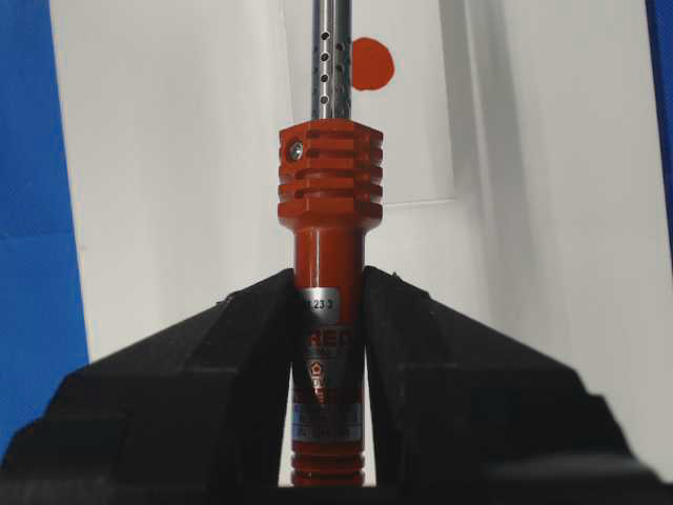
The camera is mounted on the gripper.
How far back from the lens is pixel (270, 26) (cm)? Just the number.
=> 26.9
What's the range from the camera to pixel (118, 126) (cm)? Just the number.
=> 27.3
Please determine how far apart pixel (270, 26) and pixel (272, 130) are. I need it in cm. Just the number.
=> 4.1
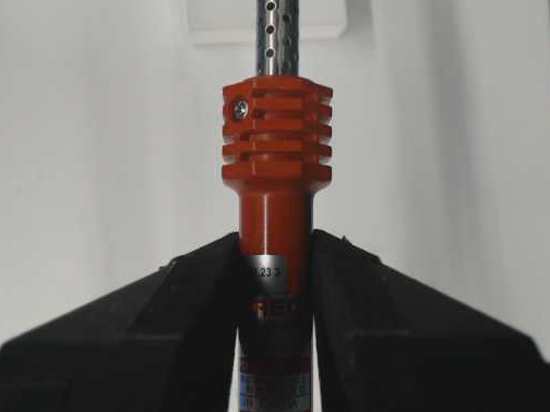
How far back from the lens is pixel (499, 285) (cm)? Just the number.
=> 27.0
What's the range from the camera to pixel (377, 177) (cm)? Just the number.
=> 27.2
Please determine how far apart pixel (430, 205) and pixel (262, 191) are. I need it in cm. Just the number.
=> 13.6
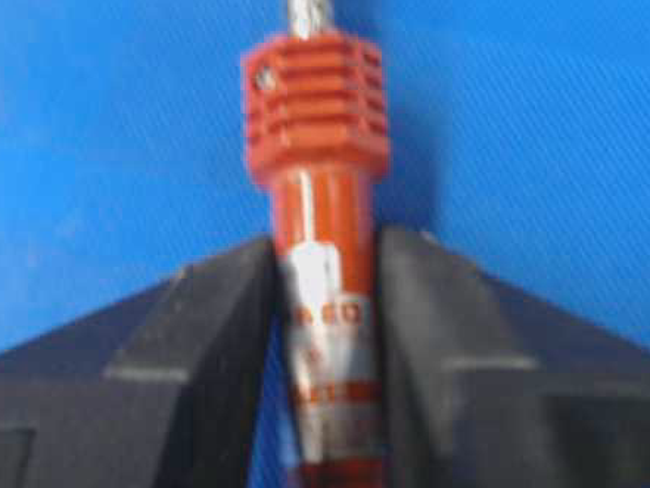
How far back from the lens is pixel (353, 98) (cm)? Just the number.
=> 15.1
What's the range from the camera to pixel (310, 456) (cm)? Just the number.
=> 14.6
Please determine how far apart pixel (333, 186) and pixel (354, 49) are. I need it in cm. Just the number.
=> 2.2
